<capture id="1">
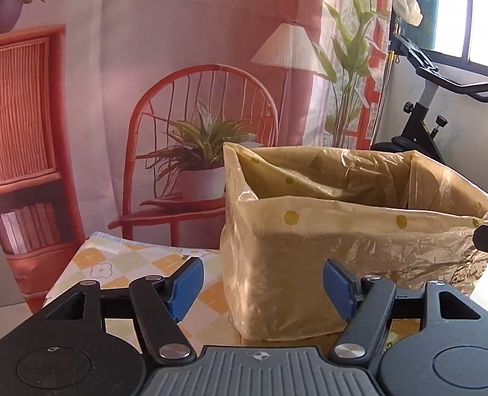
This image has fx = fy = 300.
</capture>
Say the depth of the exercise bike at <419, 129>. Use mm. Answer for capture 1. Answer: About 1113 mm
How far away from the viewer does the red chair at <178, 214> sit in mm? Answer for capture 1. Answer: About 725 mm
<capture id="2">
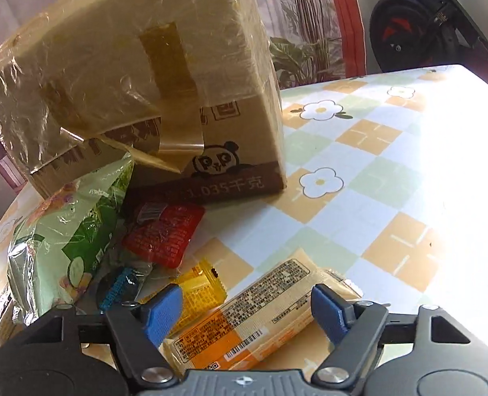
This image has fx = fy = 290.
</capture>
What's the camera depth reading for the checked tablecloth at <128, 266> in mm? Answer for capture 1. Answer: About 460 mm
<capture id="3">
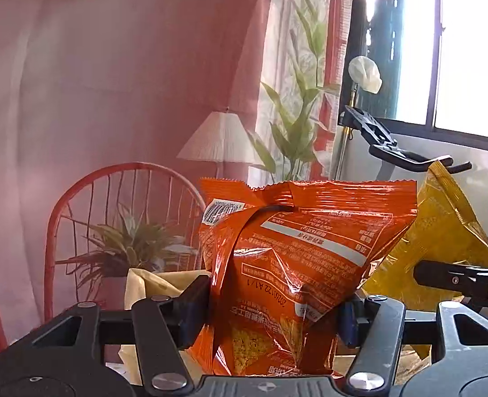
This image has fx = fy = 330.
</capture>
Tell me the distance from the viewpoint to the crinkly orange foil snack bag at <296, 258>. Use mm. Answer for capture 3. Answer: About 116 mm
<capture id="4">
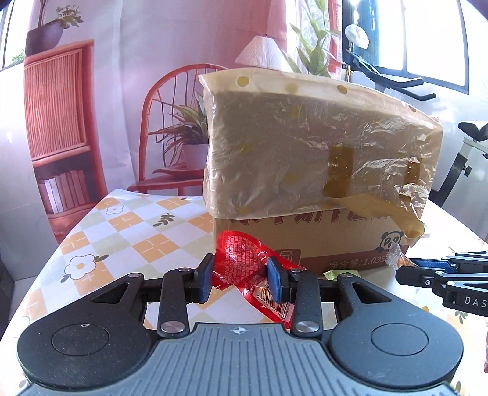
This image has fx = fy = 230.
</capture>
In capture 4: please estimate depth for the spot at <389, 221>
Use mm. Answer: About 244 mm
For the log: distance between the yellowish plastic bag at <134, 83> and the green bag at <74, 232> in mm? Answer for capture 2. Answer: About 120 mm
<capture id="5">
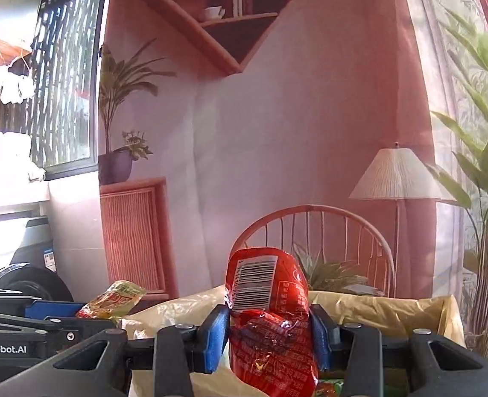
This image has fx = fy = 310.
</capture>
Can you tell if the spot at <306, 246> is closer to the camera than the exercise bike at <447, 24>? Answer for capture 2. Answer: Yes
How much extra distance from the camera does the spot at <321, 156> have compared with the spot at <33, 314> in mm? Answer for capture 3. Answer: About 527 mm
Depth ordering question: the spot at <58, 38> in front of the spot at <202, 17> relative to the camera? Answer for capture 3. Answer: Yes
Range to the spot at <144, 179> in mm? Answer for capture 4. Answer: About 631 mm
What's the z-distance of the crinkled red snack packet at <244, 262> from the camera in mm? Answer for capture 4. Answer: About 143 mm
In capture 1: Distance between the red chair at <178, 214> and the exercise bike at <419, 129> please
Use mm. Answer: About 1060 mm
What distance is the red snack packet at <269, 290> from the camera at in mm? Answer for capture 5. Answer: About 134 mm
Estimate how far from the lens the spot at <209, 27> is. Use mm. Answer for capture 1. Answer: About 559 mm
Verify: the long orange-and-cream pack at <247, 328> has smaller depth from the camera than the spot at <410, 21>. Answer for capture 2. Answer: Yes
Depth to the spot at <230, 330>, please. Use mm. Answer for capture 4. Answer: About 61 mm
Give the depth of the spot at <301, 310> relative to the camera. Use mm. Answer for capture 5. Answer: About 122 mm
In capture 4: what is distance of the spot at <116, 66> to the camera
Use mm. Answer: About 438 mm
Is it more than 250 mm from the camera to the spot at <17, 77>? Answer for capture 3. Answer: Yes
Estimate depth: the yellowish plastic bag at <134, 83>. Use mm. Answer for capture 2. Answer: About 204 mm
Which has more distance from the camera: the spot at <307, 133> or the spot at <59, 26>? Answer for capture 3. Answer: The spot at <307, 133>
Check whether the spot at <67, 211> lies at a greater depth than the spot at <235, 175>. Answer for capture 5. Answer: Yes
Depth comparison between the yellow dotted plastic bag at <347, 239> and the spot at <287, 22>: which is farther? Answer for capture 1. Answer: The spot at <287, 22>
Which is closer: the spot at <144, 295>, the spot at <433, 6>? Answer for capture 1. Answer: The spot at <144, 295>
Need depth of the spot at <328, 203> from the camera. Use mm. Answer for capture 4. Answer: About 217 mm
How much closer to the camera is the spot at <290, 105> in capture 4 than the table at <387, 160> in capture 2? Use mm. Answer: 90 mm
